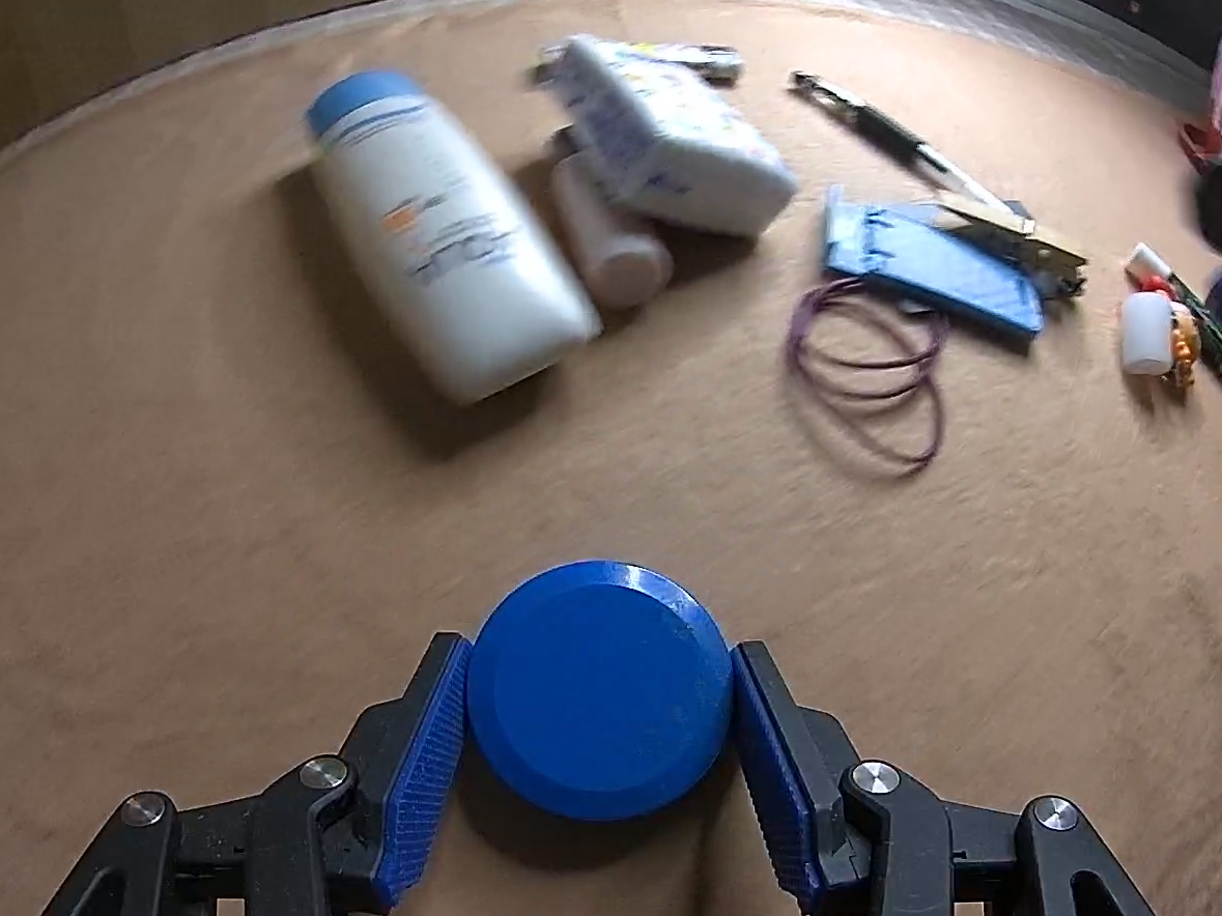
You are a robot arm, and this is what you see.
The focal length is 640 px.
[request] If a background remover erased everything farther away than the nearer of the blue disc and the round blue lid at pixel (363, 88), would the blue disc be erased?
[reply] No.
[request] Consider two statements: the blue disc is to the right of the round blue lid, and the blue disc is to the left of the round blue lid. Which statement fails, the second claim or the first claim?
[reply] The second claim.
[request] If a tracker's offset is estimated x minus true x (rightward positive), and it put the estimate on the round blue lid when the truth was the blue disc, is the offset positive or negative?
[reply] Negative.
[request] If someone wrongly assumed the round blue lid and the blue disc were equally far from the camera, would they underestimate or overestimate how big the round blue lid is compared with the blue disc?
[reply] Underestimate.
